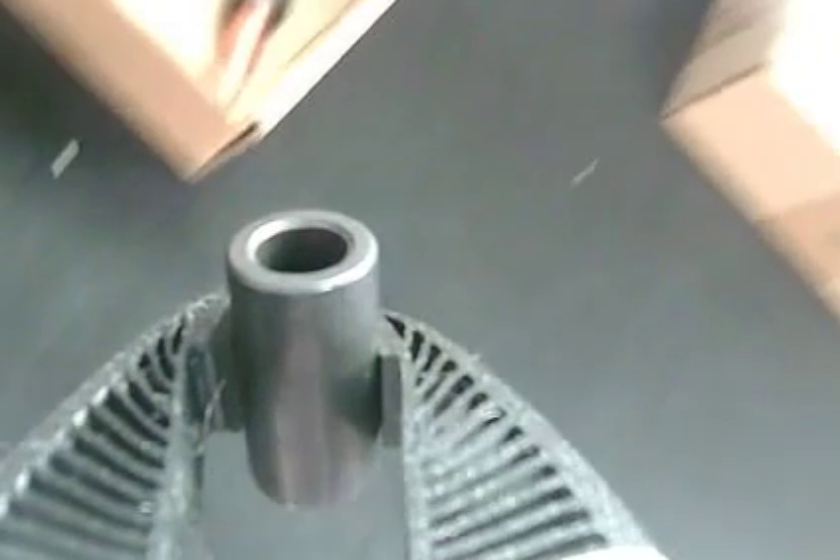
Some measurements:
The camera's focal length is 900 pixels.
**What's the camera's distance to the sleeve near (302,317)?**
10.8 centimeters.

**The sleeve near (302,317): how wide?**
2.2 centimeters.

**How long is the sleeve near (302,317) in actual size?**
4.1 centimeters.

